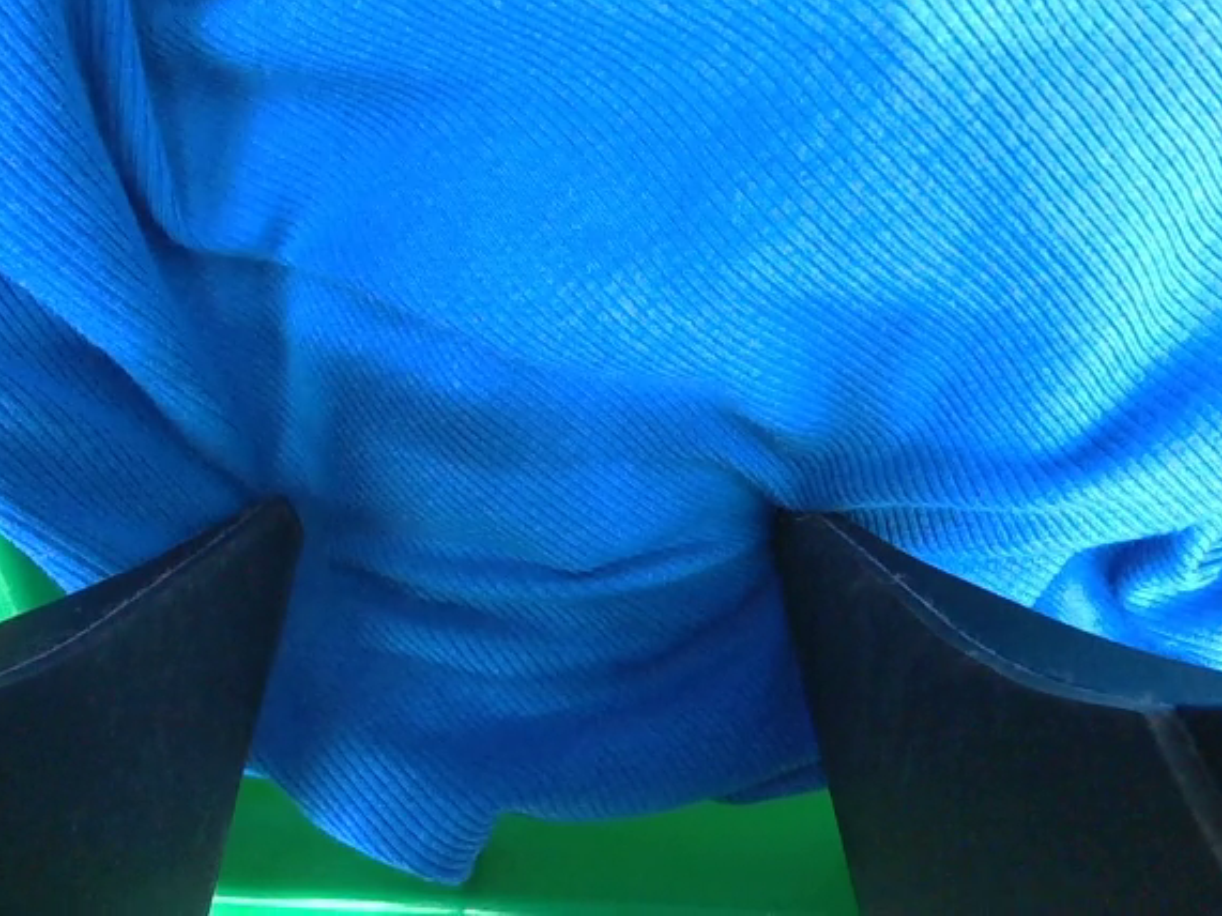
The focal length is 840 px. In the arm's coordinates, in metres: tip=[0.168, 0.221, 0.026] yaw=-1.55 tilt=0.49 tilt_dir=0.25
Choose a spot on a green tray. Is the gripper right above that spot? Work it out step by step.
Green tray: at (728, 861)
Where the gripper would land: (532, 517)
Error right in the picture ~ 0.037 m
Error up in the picture ~ -0.051 m
Picture right, in the arm's axes = (cos(yaw), sin(yaw)) = (cos(-1.55), sin(-1.55)) = (0.021, -1.000)
Picture up, in the arm's axes = (-sin(yaw), cos(yaw)) = (1.000, 0.021)
Move = error right * picture right + error up * picture up = 0.037 * (0.021, -1.000) + (-0.051) * (1.000, 0.021) = (-0.050, -0.038) m
Goal = tip + move = (0.168, 0.221) + (-0.050, -0.038) = (0.118, 0.183) m
Distance to move = sqrt((-0.050)**2 + (-0.038)**2) = 0.063 m
Lined up (within 0.02 m)? 0.063 >= 0.02, so no
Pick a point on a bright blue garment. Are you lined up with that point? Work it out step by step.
Bright blue garment: at (544, 232)
Where the gripper would land: (532, 517)
Error right in the picture ~ 0.008 m
Error up in the picture ~ 0.057 m
Picture right, in the arm's axes = (cos(yaw), sin(yaw)) = (cos(-1.55), sin(-1.55)) = (0.021, -1.000)
Picture up, in the arm's axes = (-sin(yaw), cos(yaw)) = (1.000, 0.021)
Move = error right * picture right + error up * picture up = 0.008 * (0.021, -1.000) + 0.057 * (1.000, 0.021) = (0.057, -0.007) m
Goal = tip + move = (0.168, 0.221) + (0.057, -0.007) = (0.225, 0.214) m
Distance to move = sqrt(0.057**2 + (-0.007)**2) = 0.057 m
Lined up (within 0.02 m)? 0.057 >= 0.02, so no
